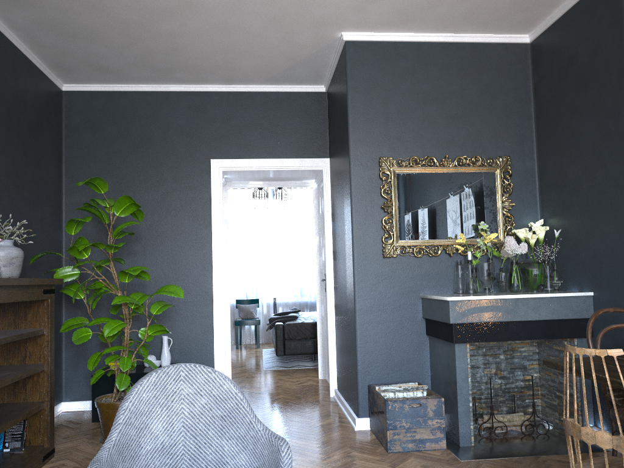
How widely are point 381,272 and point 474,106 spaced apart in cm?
151

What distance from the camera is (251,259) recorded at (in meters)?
9.66

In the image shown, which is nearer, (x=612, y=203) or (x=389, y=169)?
(x=612, y=203)

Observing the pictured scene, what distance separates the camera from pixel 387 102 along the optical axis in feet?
13.7

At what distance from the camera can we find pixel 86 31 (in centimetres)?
401

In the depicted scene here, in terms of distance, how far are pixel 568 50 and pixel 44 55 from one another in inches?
159

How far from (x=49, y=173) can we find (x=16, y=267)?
1.73 meters

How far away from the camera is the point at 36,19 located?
12.5ft

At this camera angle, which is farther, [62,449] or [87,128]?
[87,128]

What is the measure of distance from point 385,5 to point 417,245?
1.73 m

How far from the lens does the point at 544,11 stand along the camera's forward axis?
12.9ft

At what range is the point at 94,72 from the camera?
478 centimetres

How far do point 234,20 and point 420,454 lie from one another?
3.23 meters

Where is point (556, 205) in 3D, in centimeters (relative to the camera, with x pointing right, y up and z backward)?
(181, 27, -401)

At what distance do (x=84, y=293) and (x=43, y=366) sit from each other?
77 cm

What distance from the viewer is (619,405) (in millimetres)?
2231

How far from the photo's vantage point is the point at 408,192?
4128mm

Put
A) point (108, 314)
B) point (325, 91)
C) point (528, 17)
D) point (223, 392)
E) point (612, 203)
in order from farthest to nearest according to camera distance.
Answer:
point (325, 91) → point (108, 314) → point (528, 17) → point (612, 203) → point (223, 392)

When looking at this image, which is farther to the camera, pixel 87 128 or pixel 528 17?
pixel 87 128

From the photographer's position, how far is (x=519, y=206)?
4229 millimetres

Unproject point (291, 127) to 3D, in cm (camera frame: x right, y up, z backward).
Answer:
(-20, 112, -526)

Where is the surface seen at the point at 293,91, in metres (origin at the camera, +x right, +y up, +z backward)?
(-0.18, 1.47, -5.28)

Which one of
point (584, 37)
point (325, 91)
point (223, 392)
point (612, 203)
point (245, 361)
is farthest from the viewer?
point (245, 361)
